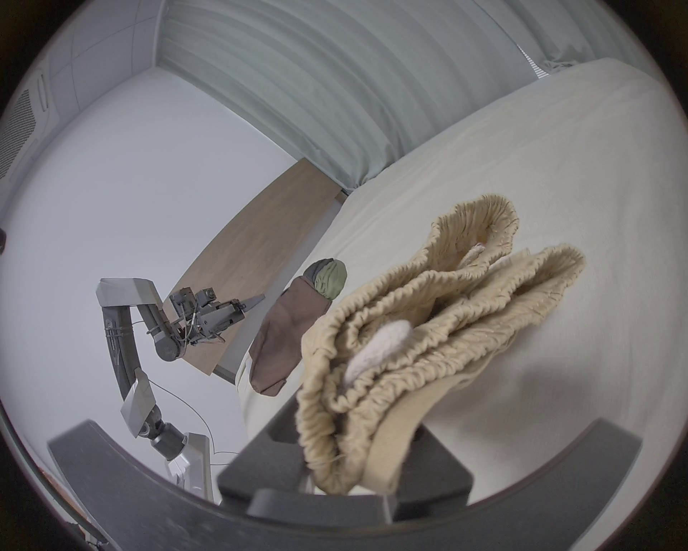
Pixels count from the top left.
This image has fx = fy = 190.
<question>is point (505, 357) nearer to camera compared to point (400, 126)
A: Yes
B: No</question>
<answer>A: Yes</answer>
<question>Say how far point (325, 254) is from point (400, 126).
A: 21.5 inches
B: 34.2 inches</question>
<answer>B: 34.2 inches</answer>
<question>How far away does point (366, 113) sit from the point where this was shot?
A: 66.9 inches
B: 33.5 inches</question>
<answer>B: 33.5 inches</answer>
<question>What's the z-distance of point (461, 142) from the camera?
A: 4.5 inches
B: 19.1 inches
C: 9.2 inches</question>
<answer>B: 19.1 inches</answer>
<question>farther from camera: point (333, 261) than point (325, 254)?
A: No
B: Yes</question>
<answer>A: No</answer>
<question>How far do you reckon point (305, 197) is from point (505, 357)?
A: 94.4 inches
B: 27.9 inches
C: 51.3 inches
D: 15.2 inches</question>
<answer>C: 51.3 inches</answer>
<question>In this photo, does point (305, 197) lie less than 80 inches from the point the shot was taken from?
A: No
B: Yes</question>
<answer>B: Yes</answer>
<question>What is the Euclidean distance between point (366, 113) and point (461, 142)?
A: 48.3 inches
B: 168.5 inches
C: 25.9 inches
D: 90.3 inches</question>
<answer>C: 25.9 inches</answer>
